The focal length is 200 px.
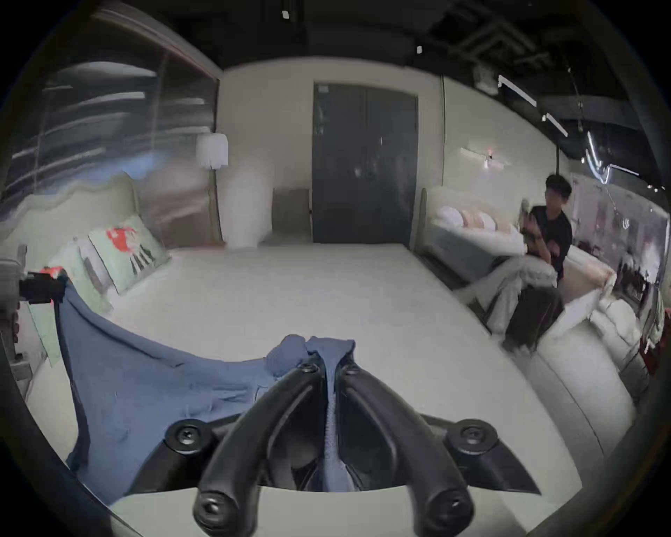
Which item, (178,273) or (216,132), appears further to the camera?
(216,132)

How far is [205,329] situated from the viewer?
485 millimetres

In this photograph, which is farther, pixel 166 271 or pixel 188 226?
pixel 188 226

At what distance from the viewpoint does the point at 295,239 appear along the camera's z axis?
1.647 metres

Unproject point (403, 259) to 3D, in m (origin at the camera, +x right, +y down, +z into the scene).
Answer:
(0.363, -0.055, 1.021)

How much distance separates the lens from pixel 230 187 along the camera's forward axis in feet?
7.635

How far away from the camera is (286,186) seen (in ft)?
7.974

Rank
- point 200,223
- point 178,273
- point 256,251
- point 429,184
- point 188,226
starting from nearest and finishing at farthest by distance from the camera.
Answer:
1. point 178,273
2. point 256,251
3. point 188,226
4. point 200,223
5. point 429,184

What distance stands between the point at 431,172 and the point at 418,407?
3.006m

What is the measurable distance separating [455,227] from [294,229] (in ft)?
6.217

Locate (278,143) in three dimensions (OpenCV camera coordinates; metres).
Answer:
(-0.739, -1.642, 2.190)

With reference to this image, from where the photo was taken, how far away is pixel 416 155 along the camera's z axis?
2.360 m

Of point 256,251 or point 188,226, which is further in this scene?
point 188,226

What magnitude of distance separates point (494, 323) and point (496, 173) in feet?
9.835

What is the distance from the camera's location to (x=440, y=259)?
2254 mm

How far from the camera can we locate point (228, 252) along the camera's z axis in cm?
108.0

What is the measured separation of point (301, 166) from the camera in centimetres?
235.0

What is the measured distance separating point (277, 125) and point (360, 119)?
1092mm

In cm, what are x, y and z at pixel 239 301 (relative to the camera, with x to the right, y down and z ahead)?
(-33.0, 10.9, 63.1)

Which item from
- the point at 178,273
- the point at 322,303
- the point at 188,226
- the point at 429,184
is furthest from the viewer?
the point at 429,184

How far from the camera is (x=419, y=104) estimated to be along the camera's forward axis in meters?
2.023

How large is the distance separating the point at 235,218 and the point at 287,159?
1075 mm

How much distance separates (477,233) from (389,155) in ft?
5.020
